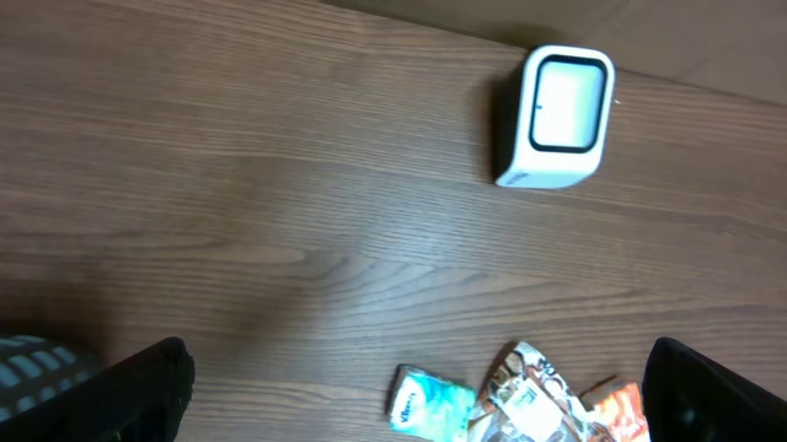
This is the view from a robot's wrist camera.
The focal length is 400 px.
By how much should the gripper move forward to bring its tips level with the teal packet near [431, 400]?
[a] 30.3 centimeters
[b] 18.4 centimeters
b
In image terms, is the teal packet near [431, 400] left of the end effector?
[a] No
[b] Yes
a
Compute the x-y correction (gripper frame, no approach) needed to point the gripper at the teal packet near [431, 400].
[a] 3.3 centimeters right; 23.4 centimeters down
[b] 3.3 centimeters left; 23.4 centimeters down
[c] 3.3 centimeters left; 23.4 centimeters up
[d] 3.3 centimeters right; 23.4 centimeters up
a
